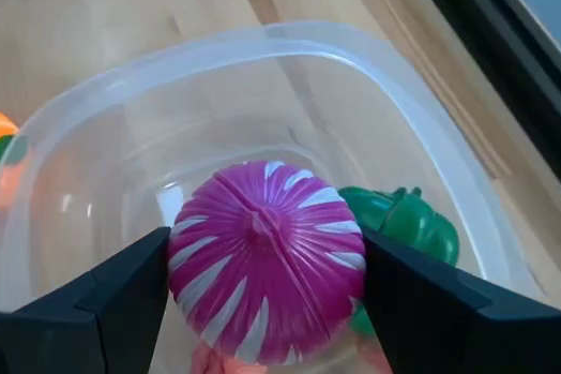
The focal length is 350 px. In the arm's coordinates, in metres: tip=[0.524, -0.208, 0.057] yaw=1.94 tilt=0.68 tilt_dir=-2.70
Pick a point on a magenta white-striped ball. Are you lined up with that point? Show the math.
Magenta white-striped ball: pixel (267, 267)
Going straight down, the gripper lands at: (268, 243)
Gap right in the picture: about 0.000 m
Gap up in the picture: about -0.009 m
Picture right, in the arm's axes = (cos(yaw), sin(yaw)) = (cos(1.94), sin(1.94)) = (-0.361, 0.933)
Picture up, in the arm's axes = (-sin(yaw), cos(yaw)) = (-0.933, -0.361)
Move = gap right * picture right + gap up * picture up = 0.000 * (-0.361, 0.933) + (-0.009) * (-0.933, -0.361) = (0.008, 0.003) m
Goal = tip + move = (0.524, -0.208) + (0.008, 0.003) = (0.532, -0.205) m
Length of the move = sqrt(0.008^2 + 0.003^2) = 0.009 m
Lined up (within 0.02 m)? 0.009 < 0.02, so yes
